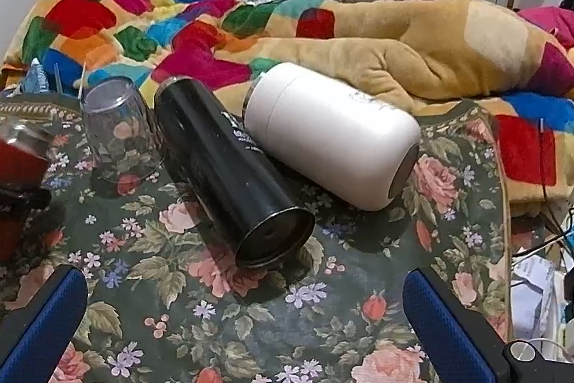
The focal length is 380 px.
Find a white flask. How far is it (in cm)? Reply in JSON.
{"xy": [332, 140], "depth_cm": 26.9}
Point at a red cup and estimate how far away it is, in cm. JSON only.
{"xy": [8, 164], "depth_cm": 26.5}
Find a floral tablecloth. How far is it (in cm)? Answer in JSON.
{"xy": [253, 372], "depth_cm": 22.0}
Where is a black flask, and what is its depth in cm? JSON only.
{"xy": [228, 170], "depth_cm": 26.8}
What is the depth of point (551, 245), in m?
0.42
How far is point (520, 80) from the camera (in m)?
0.52
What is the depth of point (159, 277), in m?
0.28
